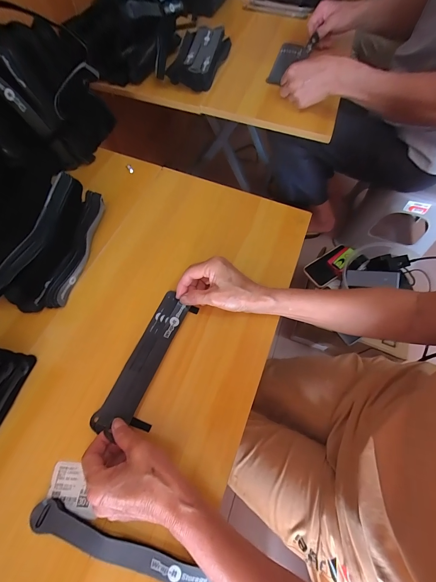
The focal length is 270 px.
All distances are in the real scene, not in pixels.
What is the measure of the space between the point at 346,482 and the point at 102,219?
552 mm

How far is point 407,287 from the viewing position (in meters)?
0.70

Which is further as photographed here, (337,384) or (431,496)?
(337,384)

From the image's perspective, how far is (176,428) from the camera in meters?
0.32

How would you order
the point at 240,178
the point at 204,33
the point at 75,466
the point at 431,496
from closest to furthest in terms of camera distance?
the point at 431,496 < the point at 75,466 < the point at 204,33 < the point at 240,178

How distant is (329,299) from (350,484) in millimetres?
243

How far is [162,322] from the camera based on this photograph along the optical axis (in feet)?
1.25

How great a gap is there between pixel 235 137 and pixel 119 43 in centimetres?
58.4

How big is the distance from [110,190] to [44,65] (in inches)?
7.33

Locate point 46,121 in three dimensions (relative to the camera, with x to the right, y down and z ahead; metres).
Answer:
(-0.265, -0.261, 0.415)

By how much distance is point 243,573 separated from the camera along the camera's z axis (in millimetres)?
221

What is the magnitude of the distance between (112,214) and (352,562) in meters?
0.61

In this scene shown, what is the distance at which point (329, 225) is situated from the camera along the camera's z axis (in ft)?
3.29

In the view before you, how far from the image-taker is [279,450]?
0.42 m

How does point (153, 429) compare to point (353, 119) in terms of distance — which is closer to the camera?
point (153, 429)

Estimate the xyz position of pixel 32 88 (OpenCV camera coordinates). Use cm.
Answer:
(-26.1, -28.5, 37.9)

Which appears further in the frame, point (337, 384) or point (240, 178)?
point (240, 178)

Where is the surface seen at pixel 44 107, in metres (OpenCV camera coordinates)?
(-0.260, -0.276, 0.404)

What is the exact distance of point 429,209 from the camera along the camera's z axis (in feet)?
2.64

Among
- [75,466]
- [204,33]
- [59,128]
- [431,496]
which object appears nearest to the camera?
[431,496]

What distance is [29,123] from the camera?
1.280ft

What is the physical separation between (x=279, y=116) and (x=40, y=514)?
2.578 ft

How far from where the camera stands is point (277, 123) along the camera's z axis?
1.949 feet
